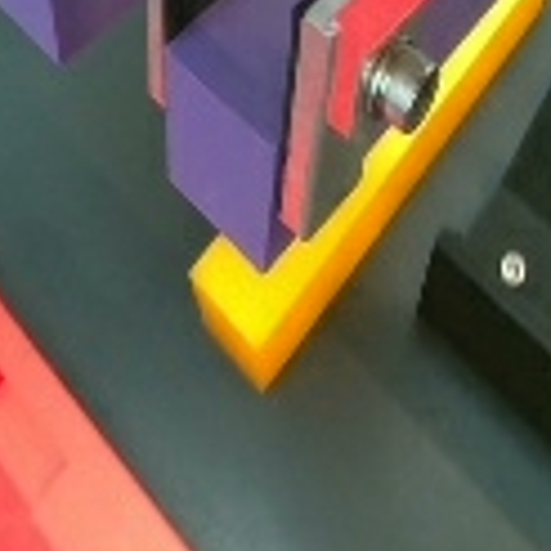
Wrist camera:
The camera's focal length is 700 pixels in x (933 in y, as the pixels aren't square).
sensor-to-point at (114, 145) distance (centimeters): 33.9
lens-to-point at (360, 96) distance (centimeters): 10.8
estimated depth of the point at (42, 495) (centimeters): 23.8
depth to the point at (154, 347) (centimeters): 30.4
est. distance the point at (42, 495) to the point at (154, 347) (centimeters): 7.9
depth gap the point at (47, 284) vs the point at (51, 24) (centimeters): 15.4
the point at (47, 284) → the point at (51, 24) length (centimeters): 17.0
